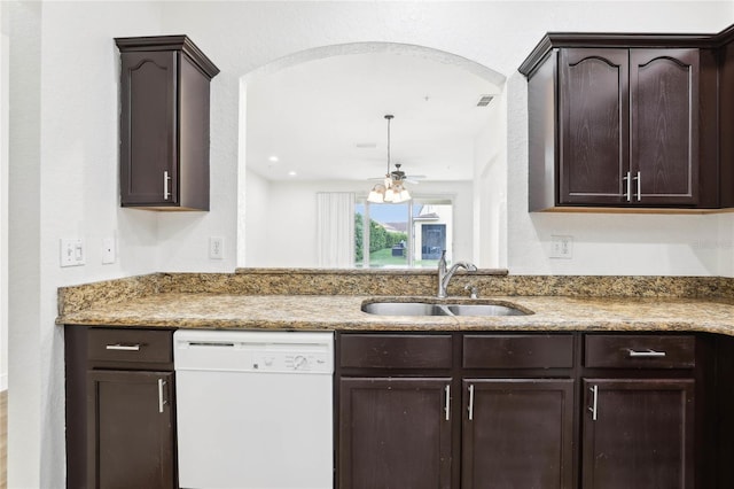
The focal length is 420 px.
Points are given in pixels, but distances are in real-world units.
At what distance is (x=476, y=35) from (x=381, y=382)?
188cm

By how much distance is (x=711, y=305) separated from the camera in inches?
78.7

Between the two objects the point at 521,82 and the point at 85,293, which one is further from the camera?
the point at 521,82

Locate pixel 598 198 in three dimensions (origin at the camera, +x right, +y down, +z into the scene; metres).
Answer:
(1.06, -0.21, 1.94)

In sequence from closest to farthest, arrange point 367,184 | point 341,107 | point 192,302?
point 192,302 → point 341,107 → point 367,184

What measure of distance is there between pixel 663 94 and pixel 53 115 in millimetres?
2607

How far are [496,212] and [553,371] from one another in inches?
105

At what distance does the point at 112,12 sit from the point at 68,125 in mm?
662

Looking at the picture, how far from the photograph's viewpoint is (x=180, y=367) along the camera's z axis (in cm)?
166

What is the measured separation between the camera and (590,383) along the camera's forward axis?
164cm

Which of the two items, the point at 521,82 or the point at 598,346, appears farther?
the point at 521,82

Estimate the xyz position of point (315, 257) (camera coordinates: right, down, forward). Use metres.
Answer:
(-1.06, 0.27, 8.81)

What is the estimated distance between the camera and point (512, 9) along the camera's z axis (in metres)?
2.31

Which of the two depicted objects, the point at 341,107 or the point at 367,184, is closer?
the point at 341,107

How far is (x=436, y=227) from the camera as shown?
28.1 feet

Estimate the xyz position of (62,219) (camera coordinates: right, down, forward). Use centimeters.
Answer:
(-123, -10, 172)

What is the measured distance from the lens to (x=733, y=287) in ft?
7.16

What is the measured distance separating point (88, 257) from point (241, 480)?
1.15m

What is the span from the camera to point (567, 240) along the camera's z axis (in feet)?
7.55

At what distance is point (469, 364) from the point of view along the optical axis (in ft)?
5.37

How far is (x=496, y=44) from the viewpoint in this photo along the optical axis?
2312 mm

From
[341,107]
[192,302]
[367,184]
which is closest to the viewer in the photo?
[192,302]

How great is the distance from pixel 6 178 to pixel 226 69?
165 cm
